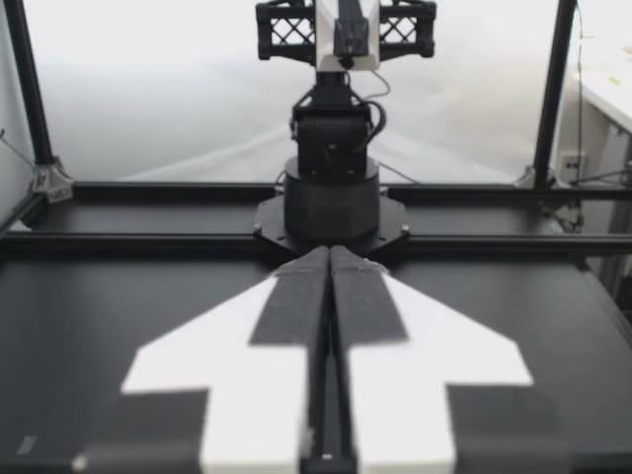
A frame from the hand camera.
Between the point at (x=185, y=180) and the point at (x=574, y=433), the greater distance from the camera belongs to the point at (x=185, y=180).
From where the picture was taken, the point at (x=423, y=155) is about 0.986 metres away.
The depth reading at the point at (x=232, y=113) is 0.971 metres.
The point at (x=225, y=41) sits 0.919 metres from the camera.
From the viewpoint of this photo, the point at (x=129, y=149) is 0.983 metres away.
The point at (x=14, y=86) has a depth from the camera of 0.874 metres.
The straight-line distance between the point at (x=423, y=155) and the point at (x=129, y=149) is 0.458 metres.
